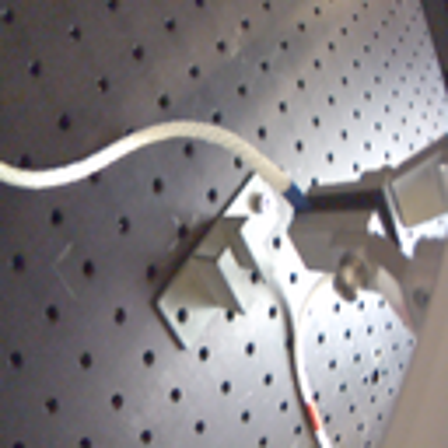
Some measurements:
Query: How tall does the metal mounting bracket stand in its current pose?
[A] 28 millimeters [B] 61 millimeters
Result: A
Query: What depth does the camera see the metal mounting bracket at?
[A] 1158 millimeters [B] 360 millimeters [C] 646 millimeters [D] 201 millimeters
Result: D
